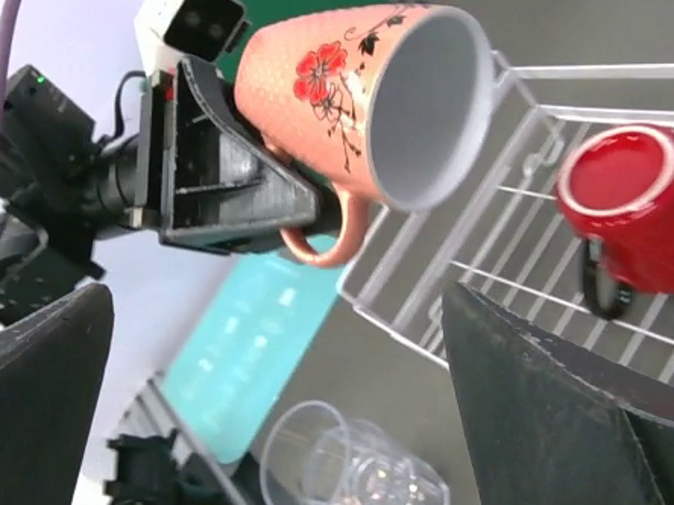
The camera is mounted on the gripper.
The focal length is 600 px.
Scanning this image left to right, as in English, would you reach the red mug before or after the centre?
after
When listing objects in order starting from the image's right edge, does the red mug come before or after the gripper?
before
